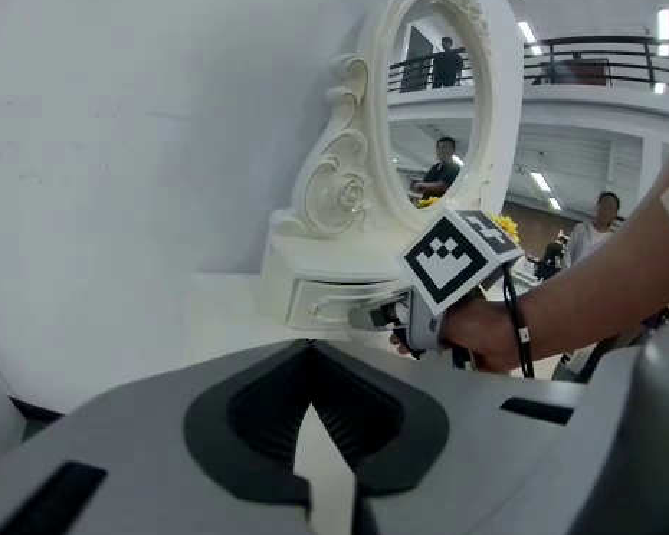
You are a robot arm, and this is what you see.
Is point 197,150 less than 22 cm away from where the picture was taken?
no

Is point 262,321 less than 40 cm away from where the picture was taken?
yes

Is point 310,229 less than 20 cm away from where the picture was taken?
no

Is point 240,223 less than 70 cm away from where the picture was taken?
yes

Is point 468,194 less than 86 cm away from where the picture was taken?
yes

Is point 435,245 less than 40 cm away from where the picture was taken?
yes

